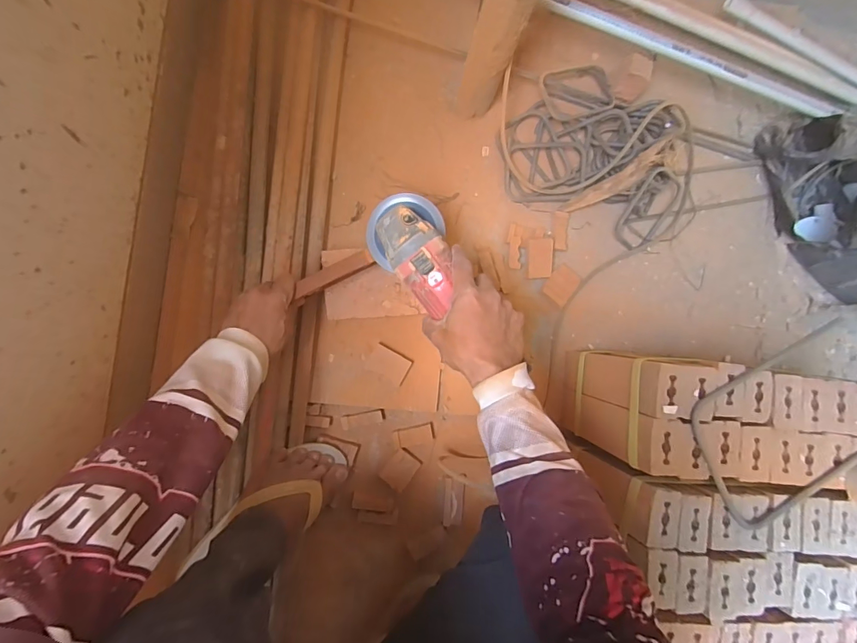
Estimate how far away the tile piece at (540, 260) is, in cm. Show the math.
Opposite edges: (540, 237), (540, 278)
Actual size ≈ 6.7 cm
Size in the image = 278 - 237 = 41 px
Focal length ≈ 410 px
Depth = focal length * actual size / size in the image = 410 * 6.7 / 41 = 67.0 cm
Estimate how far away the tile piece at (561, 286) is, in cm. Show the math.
Opposite edges: (574, 270), (550, 299)
Actual size ≈ 6.3 cm
Size in the image = sqrt((574 - 550)^2 + (299 - 270)^2) = 38 px
Depth = focal length * actual size / size in the image = 410 * 6.3 / 38 = 68.0 cm
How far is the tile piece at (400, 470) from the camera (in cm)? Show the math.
Opposite edges: (411, 453), (387, 485)
Actual size ≈ 6.1 cm
Size in the image = sqrt((411 - 387)^2 + (485 - 453)^2) = 40 px
Depth = focal length * actual size / size in the image = 410 * 6.1 / 40 = 62.5 cm
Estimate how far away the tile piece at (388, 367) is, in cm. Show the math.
Opposite edges: (369, 355), (407, 375)
Actual size ≈ 6.7 cm
Size in the image = sqrt((407 - 369)^2 + (375 - 355)^2) = 43 px
Depth = focal length * actual size / size in the image = 410 * 6.7 / 43 = 63.9 cm
